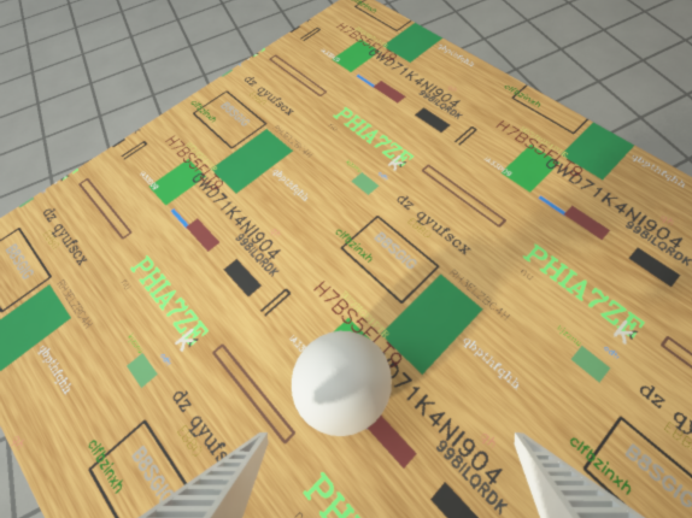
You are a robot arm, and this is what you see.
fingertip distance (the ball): 30mm
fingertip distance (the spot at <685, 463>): 141mm
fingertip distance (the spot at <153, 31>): 392mm
